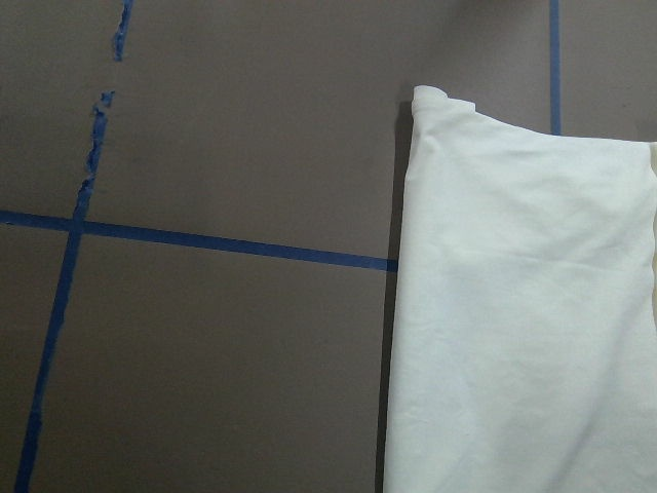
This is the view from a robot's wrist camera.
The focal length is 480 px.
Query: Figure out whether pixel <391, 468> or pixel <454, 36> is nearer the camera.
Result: pixel <391, 468>
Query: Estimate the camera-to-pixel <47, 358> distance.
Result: 34.5 cm
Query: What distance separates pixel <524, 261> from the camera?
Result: 40.8 cm
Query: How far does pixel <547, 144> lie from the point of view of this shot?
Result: 43.8 cm
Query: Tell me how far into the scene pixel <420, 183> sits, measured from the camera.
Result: 40.9 cm
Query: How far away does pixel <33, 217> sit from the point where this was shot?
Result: 36.3 cm
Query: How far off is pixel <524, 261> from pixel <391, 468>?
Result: 20.2 cm
